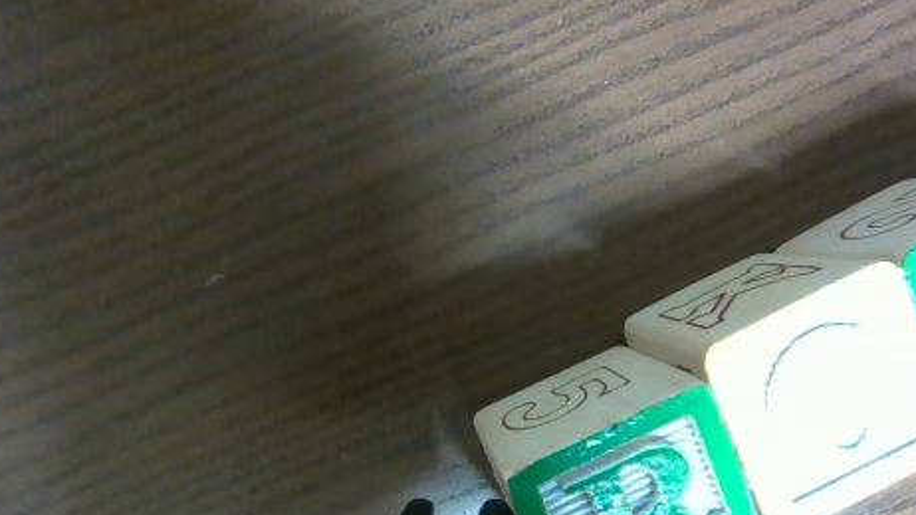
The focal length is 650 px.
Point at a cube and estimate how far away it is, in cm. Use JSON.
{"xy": [796, 331], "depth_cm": 8.3}
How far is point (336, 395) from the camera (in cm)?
10.9
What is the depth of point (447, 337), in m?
0.110
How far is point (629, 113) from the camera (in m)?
0.109
